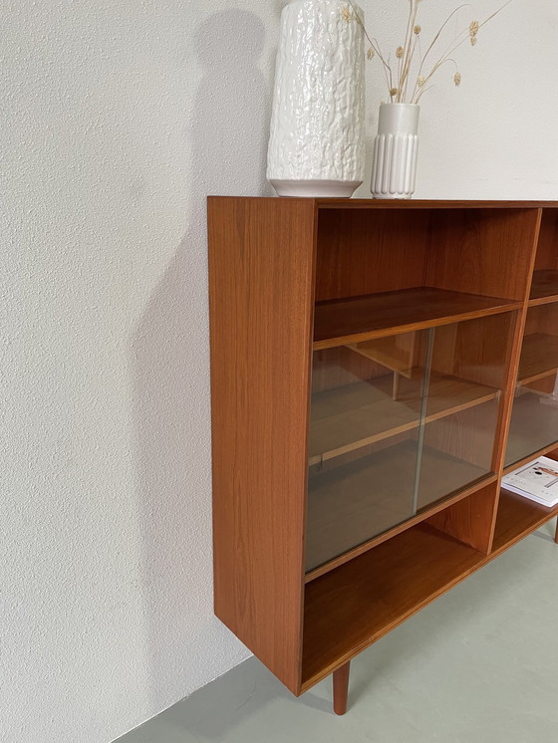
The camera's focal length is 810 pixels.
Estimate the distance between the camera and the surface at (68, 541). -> About 5.6 ft.
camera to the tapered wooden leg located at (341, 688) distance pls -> About 6.3 ft.
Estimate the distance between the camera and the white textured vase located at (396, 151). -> About 5.8 ft.
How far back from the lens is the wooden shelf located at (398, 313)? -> About 6.1 ft.
